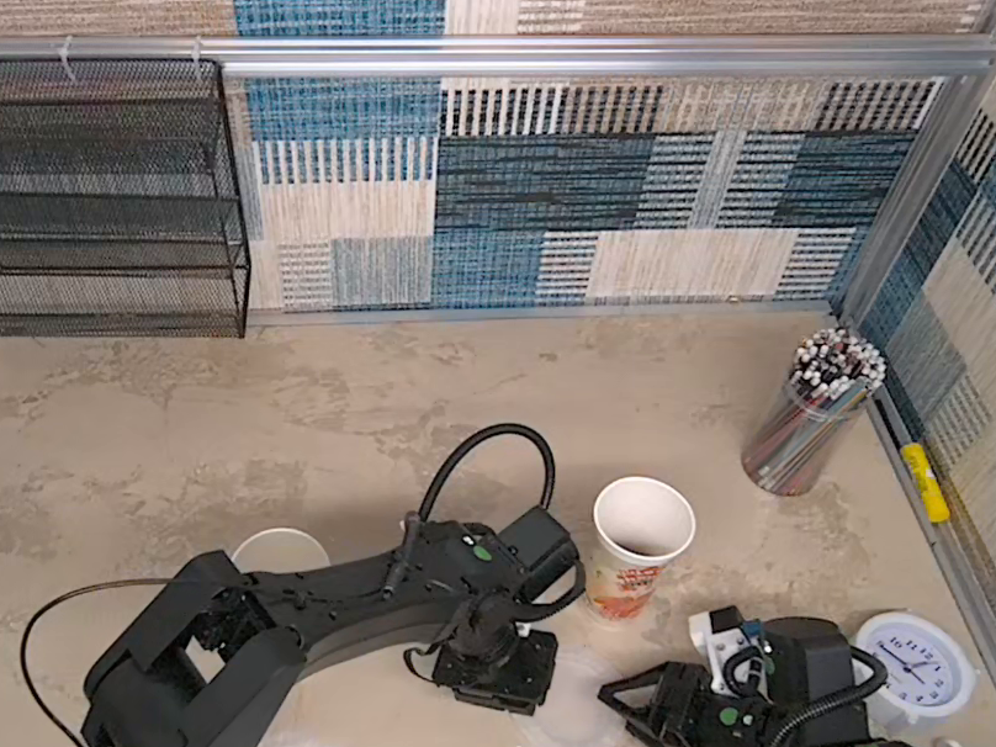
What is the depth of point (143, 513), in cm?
105.0
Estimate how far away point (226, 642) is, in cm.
56.9
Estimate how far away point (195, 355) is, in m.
1.199
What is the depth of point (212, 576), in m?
0.547
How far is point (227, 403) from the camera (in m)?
1.147
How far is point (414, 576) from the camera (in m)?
0.641
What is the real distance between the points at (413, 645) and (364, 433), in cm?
48.5
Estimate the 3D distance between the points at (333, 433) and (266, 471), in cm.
9.3
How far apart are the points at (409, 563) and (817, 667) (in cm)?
32.7
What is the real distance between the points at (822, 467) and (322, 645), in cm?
72.8
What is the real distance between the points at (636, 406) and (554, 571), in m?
0.434
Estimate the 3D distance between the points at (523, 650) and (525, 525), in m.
0.124
